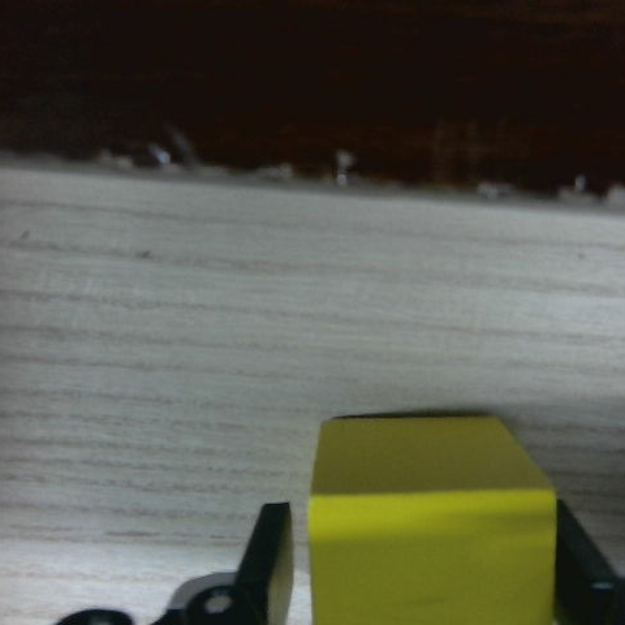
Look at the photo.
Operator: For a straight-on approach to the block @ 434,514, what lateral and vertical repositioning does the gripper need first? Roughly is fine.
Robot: 0 mm to the right, 27 mm up
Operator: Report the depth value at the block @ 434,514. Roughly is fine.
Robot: around 108 mm
